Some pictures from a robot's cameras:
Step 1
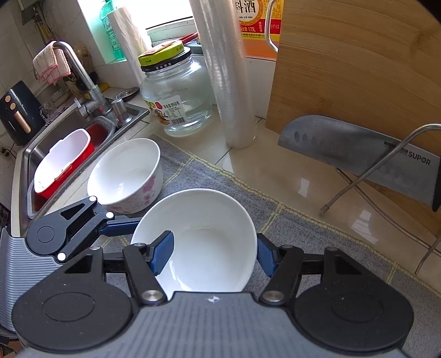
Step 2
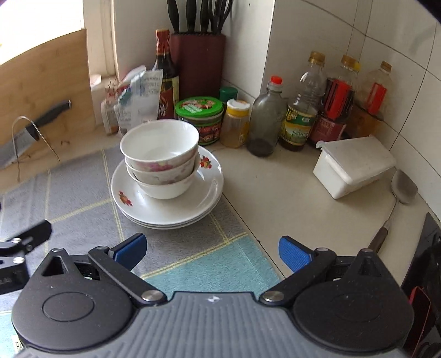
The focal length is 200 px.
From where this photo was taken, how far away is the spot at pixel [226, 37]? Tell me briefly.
15.4 in or so.
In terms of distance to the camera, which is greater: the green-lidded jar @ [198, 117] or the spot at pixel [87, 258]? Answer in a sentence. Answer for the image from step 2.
It would be the green-lidded jar @ [198, 117].
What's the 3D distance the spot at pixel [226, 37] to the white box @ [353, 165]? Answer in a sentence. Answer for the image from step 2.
It's about 15.8 in.
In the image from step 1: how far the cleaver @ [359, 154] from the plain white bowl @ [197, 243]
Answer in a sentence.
They're about 6.3 in apart.
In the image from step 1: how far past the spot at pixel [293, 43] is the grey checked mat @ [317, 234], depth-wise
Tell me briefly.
by 1.5 in
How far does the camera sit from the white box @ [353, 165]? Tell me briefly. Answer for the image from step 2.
About 13.0 in.
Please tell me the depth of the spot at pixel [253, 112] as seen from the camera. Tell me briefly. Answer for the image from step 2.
Looks like 15.1 in.
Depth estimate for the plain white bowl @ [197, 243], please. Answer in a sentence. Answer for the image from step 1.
It's about 6.4 in away.
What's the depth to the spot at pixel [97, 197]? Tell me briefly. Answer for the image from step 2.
Approximately 13.0 in.
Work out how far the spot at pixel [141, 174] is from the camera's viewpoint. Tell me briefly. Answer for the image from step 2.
About 10.1 in.
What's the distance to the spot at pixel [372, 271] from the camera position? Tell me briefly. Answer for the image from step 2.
Estimated at 2.5 in.
